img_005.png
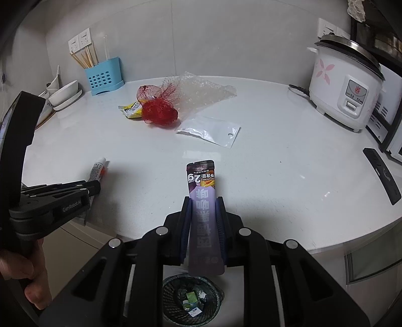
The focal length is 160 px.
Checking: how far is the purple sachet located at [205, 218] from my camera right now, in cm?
The camera is 11.5 cm from the purple sachet located at [205, 218].
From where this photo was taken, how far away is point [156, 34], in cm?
About 38.5 cm from the camera.
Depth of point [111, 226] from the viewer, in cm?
I'd estimate 14.4 cm.
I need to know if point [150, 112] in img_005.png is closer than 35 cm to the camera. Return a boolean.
true
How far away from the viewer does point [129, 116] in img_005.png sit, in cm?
I'd estimate 28.5 cm.
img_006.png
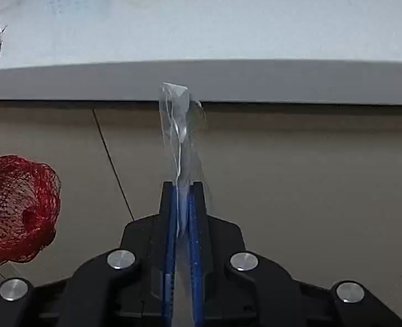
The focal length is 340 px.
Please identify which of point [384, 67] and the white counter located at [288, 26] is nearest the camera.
Point [384, 67] sits closer.
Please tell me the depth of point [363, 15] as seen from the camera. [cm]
27.8 cm.
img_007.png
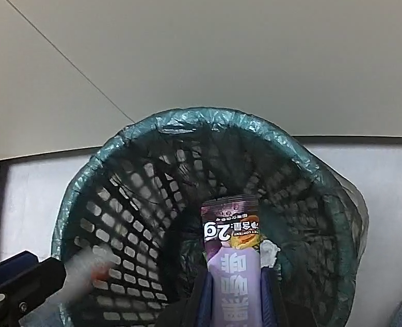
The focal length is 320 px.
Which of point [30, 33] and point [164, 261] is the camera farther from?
Point [164, 261] sits farther back.
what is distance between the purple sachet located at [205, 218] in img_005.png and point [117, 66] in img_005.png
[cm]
My estimate is 63.5 cm.
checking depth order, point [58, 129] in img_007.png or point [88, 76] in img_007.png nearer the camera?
Going with point [88, 76] in img_007.png.
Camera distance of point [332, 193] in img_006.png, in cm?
Depth: 33.7 cm.
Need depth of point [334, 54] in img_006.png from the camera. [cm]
Maybe 22.8 cm.
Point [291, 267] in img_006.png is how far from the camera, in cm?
Close to 45.3 cm.
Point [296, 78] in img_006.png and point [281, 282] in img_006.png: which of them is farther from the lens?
Probably point [296, 78] in img_006.png.
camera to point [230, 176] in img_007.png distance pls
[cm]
Approximately 37.2 cm.
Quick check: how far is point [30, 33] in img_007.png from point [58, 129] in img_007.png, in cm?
roughly 21.6 cm
